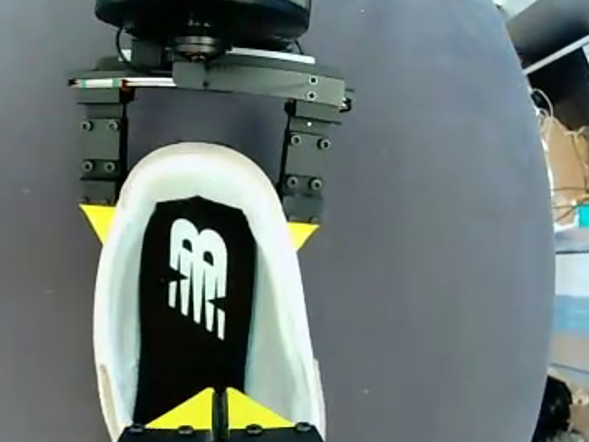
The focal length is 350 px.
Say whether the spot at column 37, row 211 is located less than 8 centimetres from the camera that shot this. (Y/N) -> N
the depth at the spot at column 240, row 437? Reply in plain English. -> Approximately 7.8 centimetres.
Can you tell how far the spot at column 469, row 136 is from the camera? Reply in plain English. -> 29.3 centimetres or so.
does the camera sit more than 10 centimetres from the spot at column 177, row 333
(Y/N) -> Y
